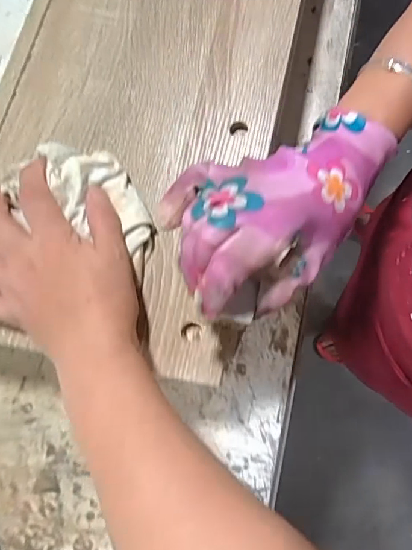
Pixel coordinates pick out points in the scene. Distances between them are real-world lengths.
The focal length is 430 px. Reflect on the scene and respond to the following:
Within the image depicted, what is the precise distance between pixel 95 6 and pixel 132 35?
46mm

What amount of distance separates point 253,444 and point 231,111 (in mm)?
287

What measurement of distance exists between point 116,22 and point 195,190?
0.207 meters

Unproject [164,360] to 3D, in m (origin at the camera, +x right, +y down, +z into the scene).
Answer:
(-0.023, 0.056, 0.320)

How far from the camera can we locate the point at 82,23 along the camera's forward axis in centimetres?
37.6

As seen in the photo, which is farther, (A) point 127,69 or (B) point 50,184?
(A) point 127,69

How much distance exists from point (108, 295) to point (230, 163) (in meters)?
0.137

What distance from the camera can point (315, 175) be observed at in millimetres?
239

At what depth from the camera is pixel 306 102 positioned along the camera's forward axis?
426 mm

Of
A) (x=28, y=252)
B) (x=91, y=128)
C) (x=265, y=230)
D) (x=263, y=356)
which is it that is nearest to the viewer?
(x=265, y=230)

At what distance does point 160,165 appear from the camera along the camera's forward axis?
342 mm

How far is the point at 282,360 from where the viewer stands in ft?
1.314

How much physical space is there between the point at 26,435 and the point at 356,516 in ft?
3.629

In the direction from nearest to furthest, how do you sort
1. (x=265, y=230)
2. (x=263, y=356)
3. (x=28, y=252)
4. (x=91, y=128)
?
(x=265, y=230) → (x=28, y=252) → (x=91, y=128) → (x=263, y=356)

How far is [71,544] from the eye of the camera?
0.421m

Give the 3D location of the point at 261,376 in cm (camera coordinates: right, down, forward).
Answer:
(5.6, 8.8, 40.4)

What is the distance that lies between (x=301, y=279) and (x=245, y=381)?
0.585 feet

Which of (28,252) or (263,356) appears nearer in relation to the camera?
(28,252)

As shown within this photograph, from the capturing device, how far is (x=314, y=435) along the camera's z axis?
1230mm

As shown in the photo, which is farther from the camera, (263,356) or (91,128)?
(263,356)

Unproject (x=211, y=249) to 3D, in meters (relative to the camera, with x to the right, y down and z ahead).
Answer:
(0.006, -0.016, 0.239)

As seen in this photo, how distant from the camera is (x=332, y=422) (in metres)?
1.229

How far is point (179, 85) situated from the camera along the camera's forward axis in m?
0.351
